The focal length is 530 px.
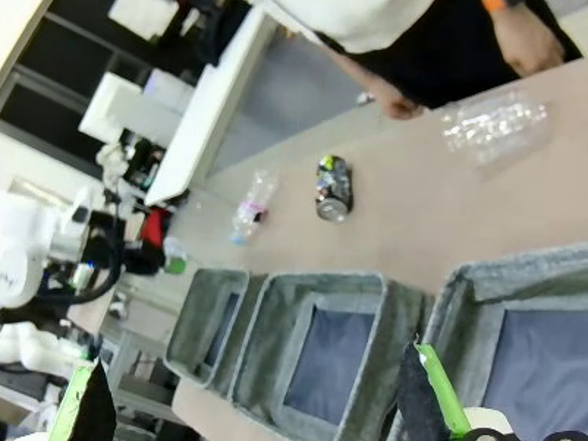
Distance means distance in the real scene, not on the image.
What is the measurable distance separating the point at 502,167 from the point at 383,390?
11.67 inches

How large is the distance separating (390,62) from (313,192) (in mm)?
291

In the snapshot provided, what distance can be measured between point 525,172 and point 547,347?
0.215 m

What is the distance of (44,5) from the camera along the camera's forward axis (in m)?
4.990

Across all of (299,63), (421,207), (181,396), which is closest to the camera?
(421,207)

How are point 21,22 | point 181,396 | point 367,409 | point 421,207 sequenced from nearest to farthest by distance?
point 367,409, point 421,207, point 181,396, point 21,22

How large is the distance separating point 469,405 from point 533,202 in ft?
0.742

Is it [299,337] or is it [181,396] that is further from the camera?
[181,396]

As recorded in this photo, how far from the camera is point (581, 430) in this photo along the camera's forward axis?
385 millimetres

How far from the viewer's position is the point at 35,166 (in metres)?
5.862

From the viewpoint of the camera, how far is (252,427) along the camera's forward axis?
2.739 feet

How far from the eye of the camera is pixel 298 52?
159.71 inches

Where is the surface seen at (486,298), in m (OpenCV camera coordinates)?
(0.199, 0.079, 0.527)

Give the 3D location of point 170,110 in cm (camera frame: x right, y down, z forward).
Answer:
(-97.3, -88.3, 416.0)

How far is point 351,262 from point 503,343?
342 mm

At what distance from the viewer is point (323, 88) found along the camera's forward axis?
11.257ft

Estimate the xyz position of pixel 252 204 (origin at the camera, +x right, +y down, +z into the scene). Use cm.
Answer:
(-8.8, -3.5, 115.5)

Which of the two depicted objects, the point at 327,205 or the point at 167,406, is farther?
the point at 167,406

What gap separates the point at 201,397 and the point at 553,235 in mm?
772

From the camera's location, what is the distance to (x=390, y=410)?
57.9 centimetres

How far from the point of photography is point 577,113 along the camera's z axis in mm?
543

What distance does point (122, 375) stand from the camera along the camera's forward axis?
229.3cm

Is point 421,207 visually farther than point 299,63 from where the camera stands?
No
